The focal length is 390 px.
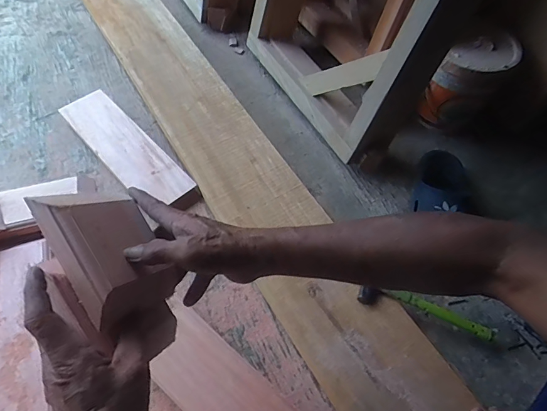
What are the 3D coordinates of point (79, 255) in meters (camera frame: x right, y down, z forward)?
(-0.171, 0.044, 0.349)

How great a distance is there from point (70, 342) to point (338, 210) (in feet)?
1.951

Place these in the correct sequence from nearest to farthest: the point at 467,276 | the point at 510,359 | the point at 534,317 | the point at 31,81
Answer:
the point at 534,317 → the point at 467,276 → the point at 510,359 → the point at 31,81

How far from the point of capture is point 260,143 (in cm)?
86.2

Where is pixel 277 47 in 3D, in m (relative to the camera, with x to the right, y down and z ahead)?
(0.011, -0.407, 0.996)

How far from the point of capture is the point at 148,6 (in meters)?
1.112

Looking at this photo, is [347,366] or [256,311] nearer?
[347,366]

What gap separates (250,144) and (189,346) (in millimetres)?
438

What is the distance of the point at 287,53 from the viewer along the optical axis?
98.8 centimetres

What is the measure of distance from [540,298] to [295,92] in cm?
74.2

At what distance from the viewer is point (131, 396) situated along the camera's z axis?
32.1 centimetres

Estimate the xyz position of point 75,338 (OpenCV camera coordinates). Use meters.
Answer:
(-0.159, 0.107, 0.318)

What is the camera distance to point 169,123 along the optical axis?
0.892m

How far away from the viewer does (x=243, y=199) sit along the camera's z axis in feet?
2.603

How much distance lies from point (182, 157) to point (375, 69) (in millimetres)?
443

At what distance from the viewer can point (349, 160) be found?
83.4 centimetres

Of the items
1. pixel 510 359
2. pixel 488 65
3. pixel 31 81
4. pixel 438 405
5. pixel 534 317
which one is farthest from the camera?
pixel 31 81

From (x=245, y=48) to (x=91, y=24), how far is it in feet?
1.491

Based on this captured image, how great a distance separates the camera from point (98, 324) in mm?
345

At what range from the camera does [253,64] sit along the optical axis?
105.8 cm

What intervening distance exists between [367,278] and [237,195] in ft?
1.527

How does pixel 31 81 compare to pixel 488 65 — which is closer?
pixel 488 65

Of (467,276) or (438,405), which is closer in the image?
(467,276)
